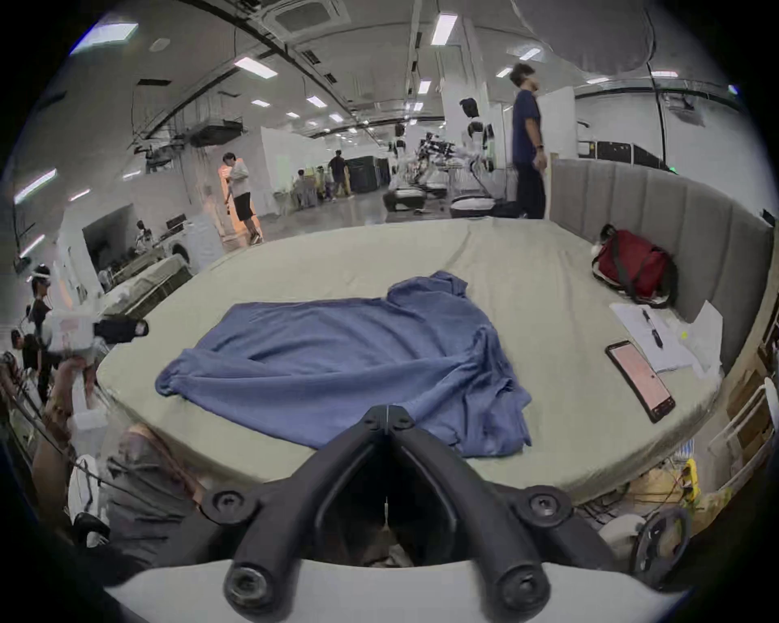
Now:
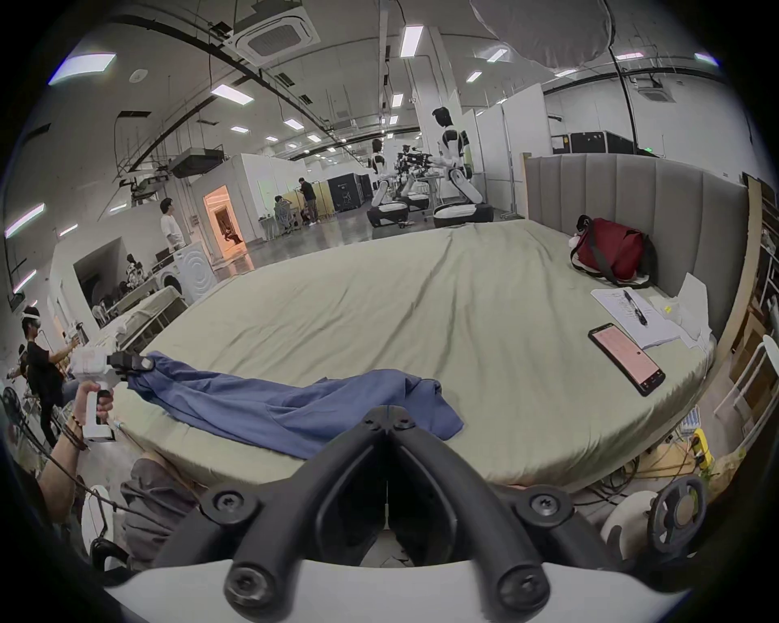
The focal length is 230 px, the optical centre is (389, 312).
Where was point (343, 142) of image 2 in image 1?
[365, 124]
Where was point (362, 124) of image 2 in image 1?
[386, 107]
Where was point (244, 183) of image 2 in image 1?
[261, 157]
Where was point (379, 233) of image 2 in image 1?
[394, 217]
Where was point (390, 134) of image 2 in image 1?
[413, 120]
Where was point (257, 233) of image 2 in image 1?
[270, 208]
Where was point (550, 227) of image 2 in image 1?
[571, 231]
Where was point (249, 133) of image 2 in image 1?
[270, 107]
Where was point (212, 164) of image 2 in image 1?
[230, 136]
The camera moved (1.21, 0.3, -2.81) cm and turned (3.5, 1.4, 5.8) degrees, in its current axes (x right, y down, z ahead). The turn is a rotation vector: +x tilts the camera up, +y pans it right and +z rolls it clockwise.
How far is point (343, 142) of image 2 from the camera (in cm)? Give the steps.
Same point in image 1: (365, 124)
Lens distortion: too large to triangulate
Estimated depth ≈ 614.8 cm
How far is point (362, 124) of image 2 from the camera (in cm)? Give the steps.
Same point in image 1: (386, 107)
Lens distortion: too large to triangulate
Estimated depth ≈ 604.2 cm
